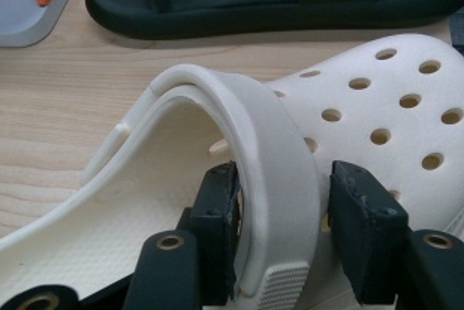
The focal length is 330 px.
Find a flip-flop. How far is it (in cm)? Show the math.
Location: (142, 15)
Edge pixels: (92, 15), (446, 15)
Apparent size = 446 - 92 = 354 px
Real size ≈ 25.4 cm
Depth = focal length × real size / apparent size = 330 × 25.4 / 354 = 23.7 cm
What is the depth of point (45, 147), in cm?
21.2
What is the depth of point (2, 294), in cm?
15.2
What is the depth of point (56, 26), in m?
0.26
